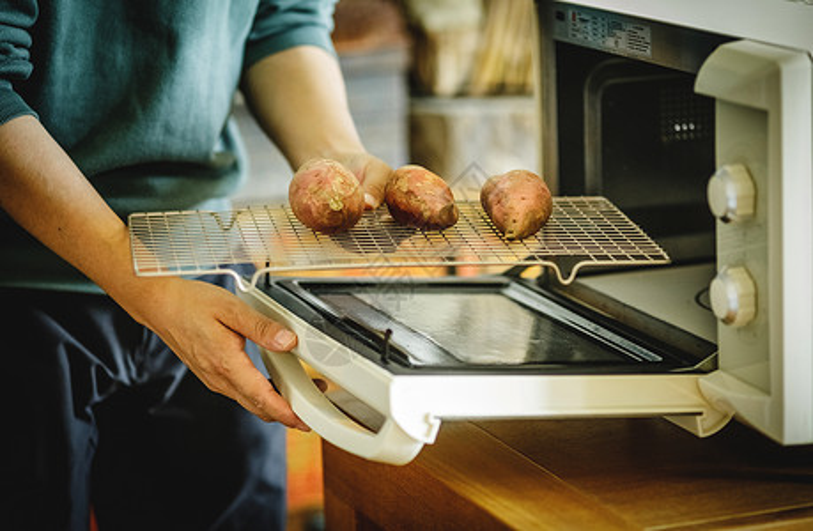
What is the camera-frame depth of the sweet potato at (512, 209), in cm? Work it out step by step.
Edges: (481, 204), (553, 204)
Physical size across the view ≈ 6.3 cm
Size in the image = 553 − 481 = 72 px
Focal length ≈ 1870 px
Depth = focal length × physical size / size in the image = 1870 × 6.3 / 72 = 163.6 cm
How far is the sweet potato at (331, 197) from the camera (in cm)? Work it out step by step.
Edges: (288, 197), (365, 197)
Physical size across the view ≈ 6.7 cm
Size in the image = 365 − 288 = 77 px
Depth = focal length × physical size / size in the image = 1870 × 6.7 / 77 = 162.7 cm
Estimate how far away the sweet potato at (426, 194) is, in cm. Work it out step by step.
Edges: (384, 200), (455, 200)
Physical size across the view ≈ 6.2 cm
Size in the image = 455 − 384 = 71 px
Depth = focal length × physical size / size in the image = 1870 × 6.2 / 71 = 163.3 cm
